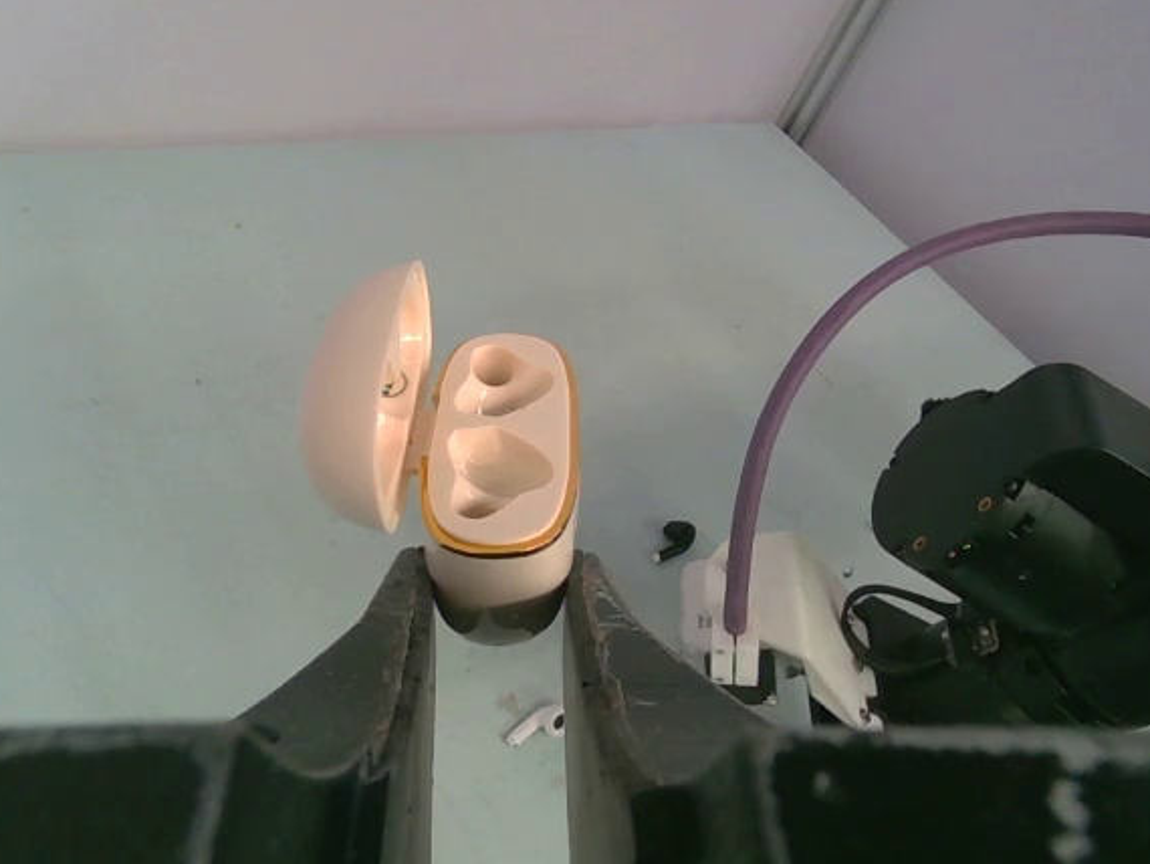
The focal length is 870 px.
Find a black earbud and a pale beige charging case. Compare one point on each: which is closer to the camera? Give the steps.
Black earbud: pixel (680, 533), depth: about 49.0 cm
Pale beige charging case: pixel (485, 441), depth: about 12.8 cm
Compare the depths: 12.8 < 49.0
Closer to the camera: pale beige charging case
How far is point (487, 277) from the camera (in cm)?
59.3
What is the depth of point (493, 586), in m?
0.122
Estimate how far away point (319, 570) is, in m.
0.412
